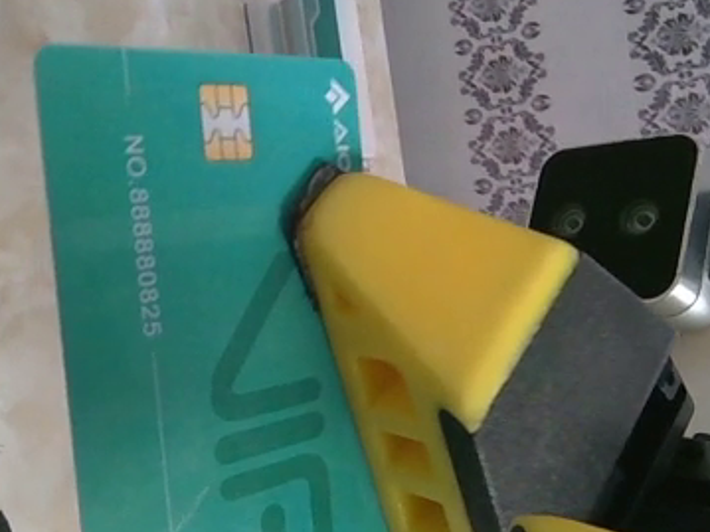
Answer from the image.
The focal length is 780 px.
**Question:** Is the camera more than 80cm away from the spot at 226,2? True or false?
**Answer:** false

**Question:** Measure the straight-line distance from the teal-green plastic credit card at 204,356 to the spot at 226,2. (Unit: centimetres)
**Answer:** 35.0cm

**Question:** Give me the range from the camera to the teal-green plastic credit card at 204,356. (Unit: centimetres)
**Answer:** 10.7cm

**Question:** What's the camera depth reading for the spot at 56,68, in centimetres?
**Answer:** 9.3cm

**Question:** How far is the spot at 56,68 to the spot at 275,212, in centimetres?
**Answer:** 3.8cm

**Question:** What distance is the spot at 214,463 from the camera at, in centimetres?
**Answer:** 10.9cm

